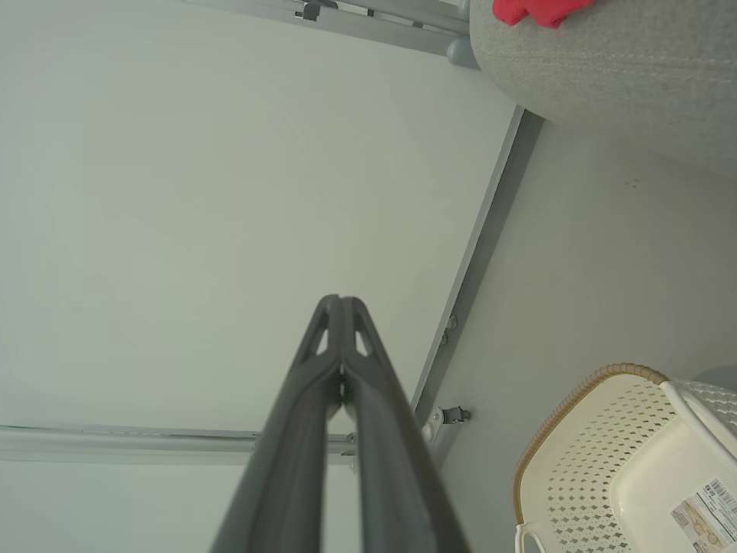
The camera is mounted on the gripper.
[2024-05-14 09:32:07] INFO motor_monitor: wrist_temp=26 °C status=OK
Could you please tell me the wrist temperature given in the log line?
26 °C

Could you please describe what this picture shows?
It shows a tilted view past a grey gripper towards white framed panels, with a cream perforated basket on one side and a grey fabric-covered piece with something red on it above.

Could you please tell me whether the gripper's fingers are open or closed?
The gripper's fingers appear to be closed, with their tips together.

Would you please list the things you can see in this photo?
I can see a gripper, a cream basket with a label, white panels in a metal frame, a grey upholstered piece, a red item and a grey floor.

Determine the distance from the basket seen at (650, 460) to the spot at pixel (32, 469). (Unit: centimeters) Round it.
111 cm

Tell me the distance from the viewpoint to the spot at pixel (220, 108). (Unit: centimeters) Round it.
63 cm

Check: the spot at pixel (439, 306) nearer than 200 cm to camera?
yes

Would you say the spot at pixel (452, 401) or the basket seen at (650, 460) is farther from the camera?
the spot at pixel (452, 401)

